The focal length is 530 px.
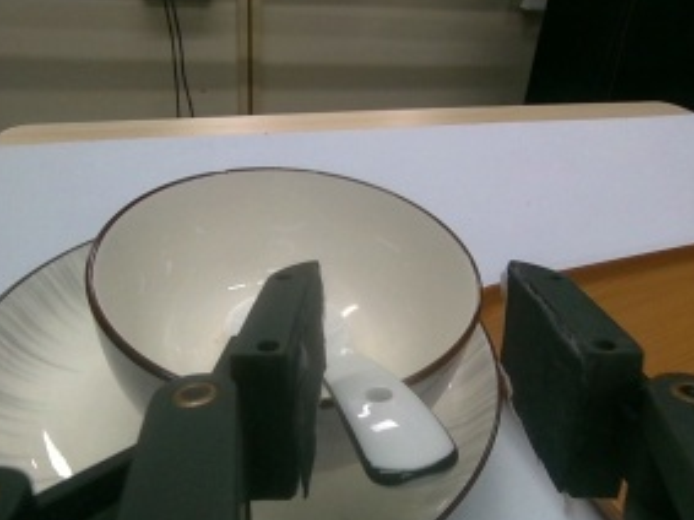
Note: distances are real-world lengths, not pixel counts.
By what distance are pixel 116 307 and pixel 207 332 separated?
46mm

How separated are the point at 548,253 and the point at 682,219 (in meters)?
0.135

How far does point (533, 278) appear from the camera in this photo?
0.092 m

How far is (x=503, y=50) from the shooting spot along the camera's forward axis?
1700 mm

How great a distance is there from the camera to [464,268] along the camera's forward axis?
0.170 metres

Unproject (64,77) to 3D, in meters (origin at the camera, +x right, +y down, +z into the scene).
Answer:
(-0.643, -0.417, 1.240)

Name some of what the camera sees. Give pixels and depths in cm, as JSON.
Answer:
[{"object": "white spoon", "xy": [393, 430], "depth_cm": 9.8}]

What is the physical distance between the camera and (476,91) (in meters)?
1.744

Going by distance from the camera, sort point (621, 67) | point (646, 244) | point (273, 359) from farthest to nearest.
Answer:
point (621, 67) → point (646, 244) → point (273, 359)

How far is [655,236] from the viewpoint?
0.349 metres

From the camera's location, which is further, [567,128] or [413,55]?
[413,55]

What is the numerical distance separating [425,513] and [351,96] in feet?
5.028

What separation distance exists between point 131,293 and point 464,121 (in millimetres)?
470

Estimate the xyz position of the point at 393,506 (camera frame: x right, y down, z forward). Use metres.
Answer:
(0.014, 0.074, 0.157)

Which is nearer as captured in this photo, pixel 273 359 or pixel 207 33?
pixel 273 359

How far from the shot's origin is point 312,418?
0.086 m

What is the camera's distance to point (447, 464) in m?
0.091

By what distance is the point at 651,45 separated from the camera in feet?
4.396
